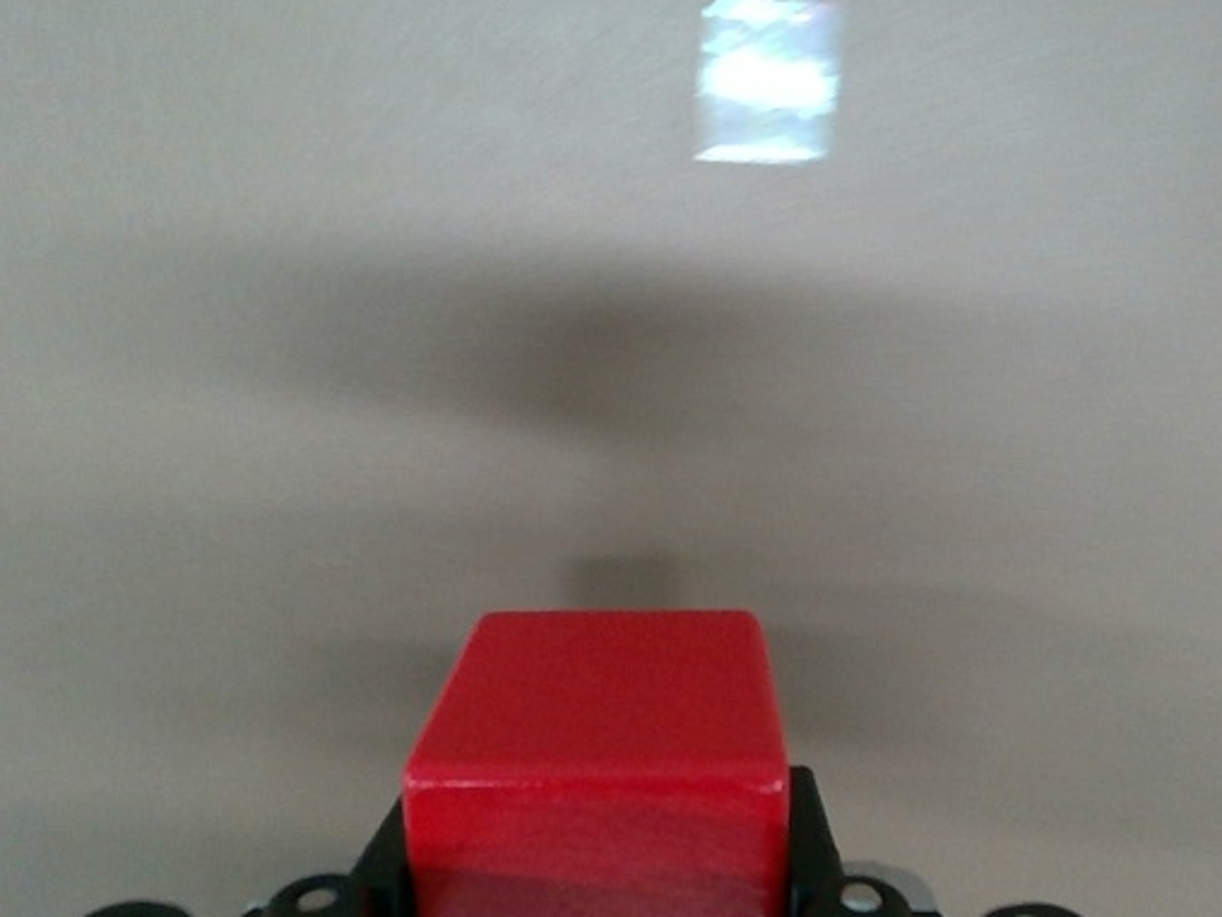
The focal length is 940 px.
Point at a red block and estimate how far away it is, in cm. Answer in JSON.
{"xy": [597, 776], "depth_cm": 11.9}
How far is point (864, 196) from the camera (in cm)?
19.8
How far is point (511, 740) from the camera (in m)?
0.124
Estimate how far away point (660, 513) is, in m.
0.217
